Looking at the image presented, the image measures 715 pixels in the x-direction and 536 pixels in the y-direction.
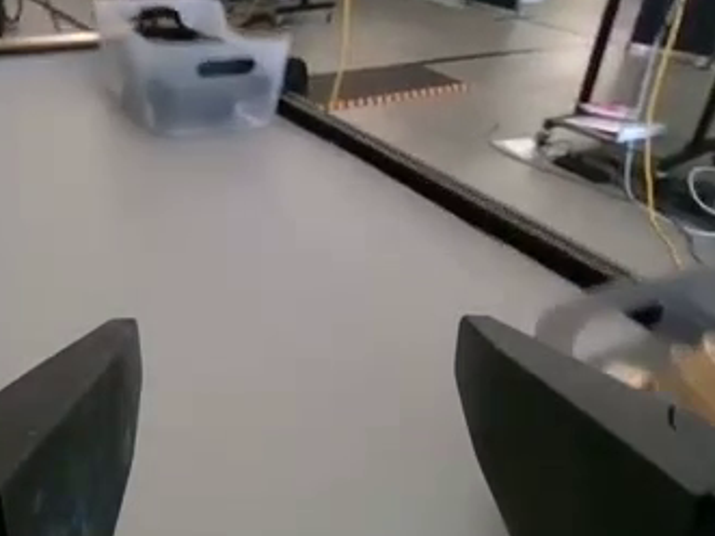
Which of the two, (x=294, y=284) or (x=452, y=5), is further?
(x=452, y=5)

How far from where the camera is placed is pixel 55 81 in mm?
706

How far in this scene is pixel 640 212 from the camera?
289.2cm

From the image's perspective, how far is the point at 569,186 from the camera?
9.905ft

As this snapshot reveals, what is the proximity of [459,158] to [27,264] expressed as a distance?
2825mm

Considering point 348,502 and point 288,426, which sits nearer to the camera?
point 348,502

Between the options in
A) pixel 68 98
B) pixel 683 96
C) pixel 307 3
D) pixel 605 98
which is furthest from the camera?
pixel 307 3

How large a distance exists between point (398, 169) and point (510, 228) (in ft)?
0.376

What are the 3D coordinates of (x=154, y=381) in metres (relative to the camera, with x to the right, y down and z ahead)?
(-0.098, 0.055, 0.333)

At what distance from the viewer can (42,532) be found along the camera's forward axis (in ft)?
0.220

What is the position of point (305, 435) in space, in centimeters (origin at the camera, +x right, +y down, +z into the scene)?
(-2.4, 7.4, 31.9)

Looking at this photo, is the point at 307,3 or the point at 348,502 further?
the point at 307,3

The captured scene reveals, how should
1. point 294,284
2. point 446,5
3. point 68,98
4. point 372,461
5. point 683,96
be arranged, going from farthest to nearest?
point 446,5 → point 683,96 → point 68,98 → point 294,284 → point 372,461

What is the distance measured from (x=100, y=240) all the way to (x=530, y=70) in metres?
4.478

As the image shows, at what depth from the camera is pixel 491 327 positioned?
4.16 inches

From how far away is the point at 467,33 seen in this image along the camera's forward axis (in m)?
5.068

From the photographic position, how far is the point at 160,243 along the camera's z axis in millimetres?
447

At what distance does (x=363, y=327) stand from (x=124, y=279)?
0.142 meters

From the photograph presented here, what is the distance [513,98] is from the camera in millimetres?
3980

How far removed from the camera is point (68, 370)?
82 millimetres

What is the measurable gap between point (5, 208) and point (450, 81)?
12.896 feet

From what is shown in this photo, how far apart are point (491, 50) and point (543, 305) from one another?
4629 millimetres

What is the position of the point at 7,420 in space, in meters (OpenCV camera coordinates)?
(-0.036, 0.016, 0.068)
